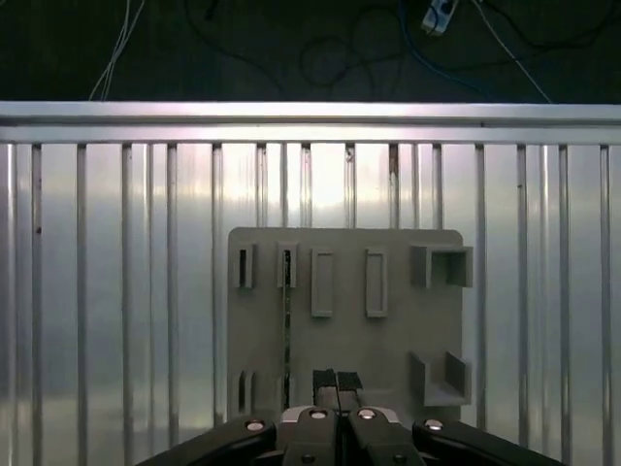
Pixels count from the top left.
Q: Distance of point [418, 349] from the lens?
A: Approximately 13.3 in
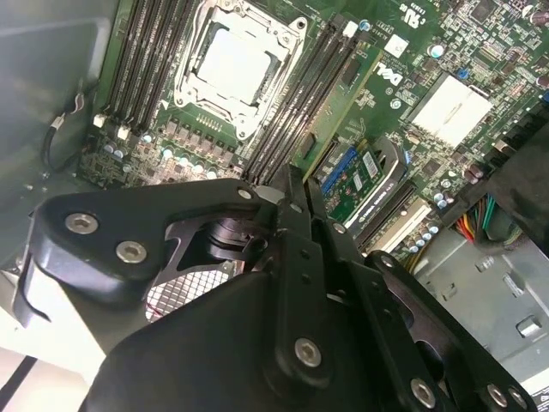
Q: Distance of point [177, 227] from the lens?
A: Approximately 3.7 in
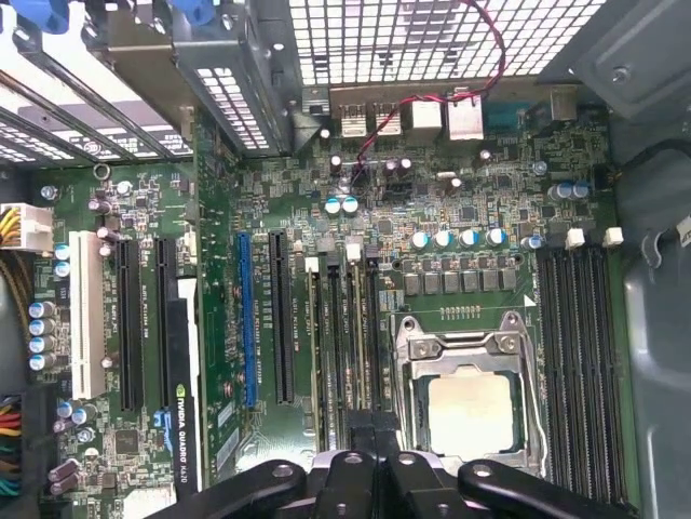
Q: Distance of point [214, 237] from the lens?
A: Approximately 7.0 in
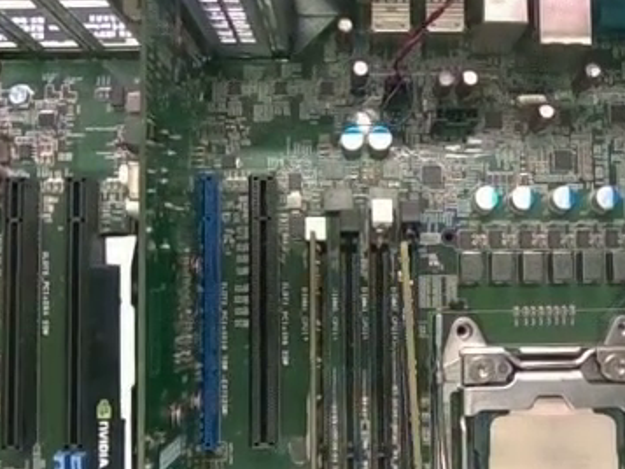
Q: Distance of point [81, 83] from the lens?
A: Approximately 9.8 in
